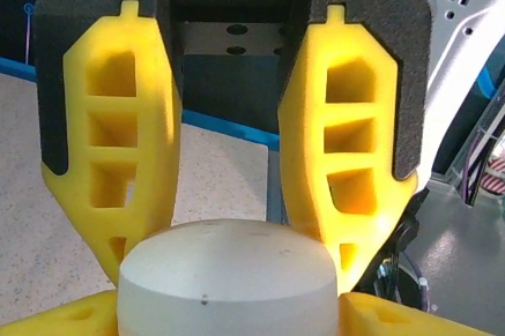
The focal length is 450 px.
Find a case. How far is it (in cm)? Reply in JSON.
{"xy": [227, 320], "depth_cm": 6.5}
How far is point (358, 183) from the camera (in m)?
0.10
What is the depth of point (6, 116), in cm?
60.8
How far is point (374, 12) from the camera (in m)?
0.09
